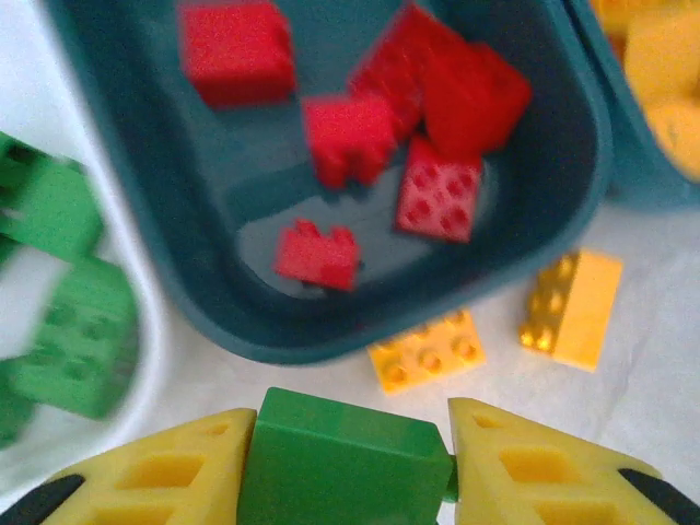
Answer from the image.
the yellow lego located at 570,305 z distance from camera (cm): 17.8
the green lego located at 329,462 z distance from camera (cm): 7.4
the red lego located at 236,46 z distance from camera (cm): 17.7
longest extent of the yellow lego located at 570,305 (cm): 4.7
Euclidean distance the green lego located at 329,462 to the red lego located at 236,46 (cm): 16.7
